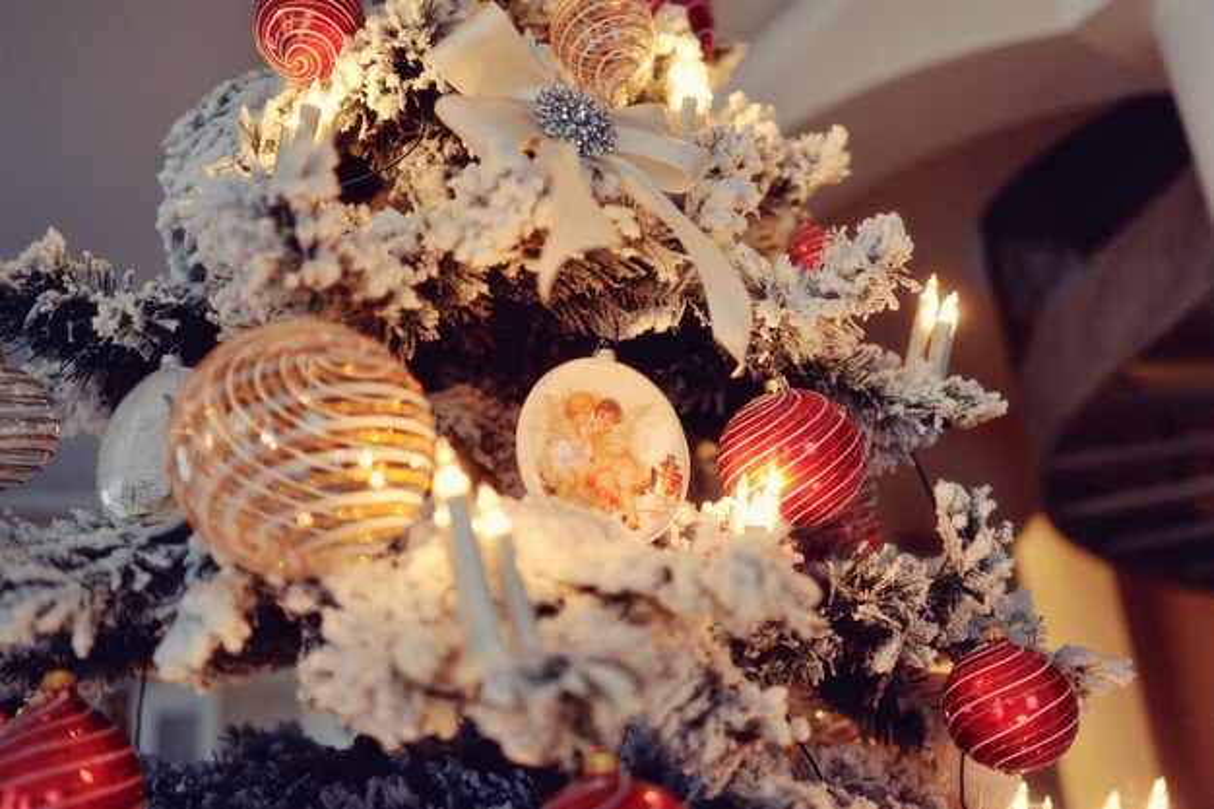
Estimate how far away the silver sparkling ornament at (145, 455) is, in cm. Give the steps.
Edge pixels: (164, 356), (153, 533)
Real size ~ 12.3 cm
Apparent size = sqrt((164 - 153)**2 + (533 - 356)**2) = 177 px
Focal length ~ 1040 px
Distance = focal length * real size / apparent size = 1040 * 12.3 / 177 = 72.3 cm
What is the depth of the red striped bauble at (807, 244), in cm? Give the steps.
Edge pixels: (813, 221), (797, 266)
Real size ~ 4.5 cm
Apparent size = sqrt((813 - 797)**2 + (266 - 221)**2) = 48 px
Distance = focal length * real size / apparent size = 1040 * 4.5 / 48 = 97.5 cm
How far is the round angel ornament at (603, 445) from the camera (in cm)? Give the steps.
Edge pixels: (606, 348), (606, 514)
Real size ~ 11.4 cm
Apparent size = 514 - 348 = 166 px
Distance = focal length * real size / apparent size = 1040 * 11.4 / 166 = 71.4 cm
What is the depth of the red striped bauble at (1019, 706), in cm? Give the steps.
Edge pixels: (941, 706), (1080, 707)
Real size ~ 9.8 cm
Apparent size = sqrt((1080 - 941)**2 + (707 - 706)**2) = 139 px
Distance = focal length * real size / apparent size = 1040 * 9.8 / 139 = 73.3 cm
